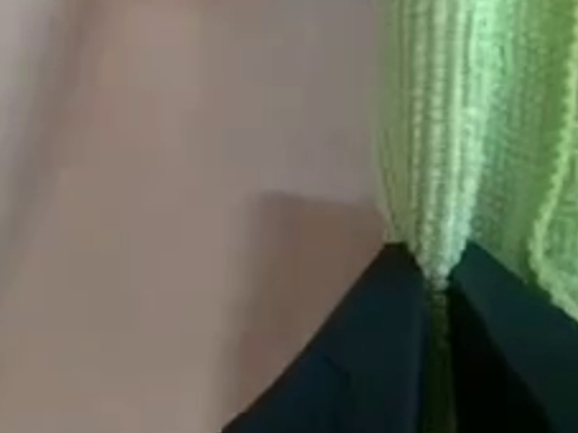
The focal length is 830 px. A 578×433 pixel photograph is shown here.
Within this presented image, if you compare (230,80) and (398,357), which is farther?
(230,80)

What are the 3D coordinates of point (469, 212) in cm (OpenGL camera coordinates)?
(2.3, 0.1, -10.5)

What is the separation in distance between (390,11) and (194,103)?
0.143ft

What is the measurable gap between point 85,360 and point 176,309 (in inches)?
0.73

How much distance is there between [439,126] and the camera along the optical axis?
0.338 feet

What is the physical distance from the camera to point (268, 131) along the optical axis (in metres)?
0.14

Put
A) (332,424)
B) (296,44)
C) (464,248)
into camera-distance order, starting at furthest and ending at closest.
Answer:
(296,44) → (464,248) → (332,424)

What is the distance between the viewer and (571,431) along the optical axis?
0.201 feet

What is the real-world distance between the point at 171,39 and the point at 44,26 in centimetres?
2.6

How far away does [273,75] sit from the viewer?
0.14 m

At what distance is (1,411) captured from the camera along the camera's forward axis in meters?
0.15

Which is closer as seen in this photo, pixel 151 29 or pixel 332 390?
pixel 332 390

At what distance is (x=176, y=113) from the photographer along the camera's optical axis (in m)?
0.14

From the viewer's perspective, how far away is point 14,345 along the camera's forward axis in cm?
14.8

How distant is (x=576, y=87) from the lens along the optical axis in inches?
4.41

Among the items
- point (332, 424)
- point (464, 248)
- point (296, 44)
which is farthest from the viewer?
point (296, 44)

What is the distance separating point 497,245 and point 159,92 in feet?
0.21

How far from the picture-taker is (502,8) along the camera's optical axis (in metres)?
0.11

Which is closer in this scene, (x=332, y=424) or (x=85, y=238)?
(x=332, y=424)

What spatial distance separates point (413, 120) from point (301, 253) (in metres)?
0.04

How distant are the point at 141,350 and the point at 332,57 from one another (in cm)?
5.7

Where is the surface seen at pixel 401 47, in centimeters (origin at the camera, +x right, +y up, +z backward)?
(1.5, 2.2, -10.6)

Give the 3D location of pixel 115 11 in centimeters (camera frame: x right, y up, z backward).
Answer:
(-3.0, 3.6, -14.5)
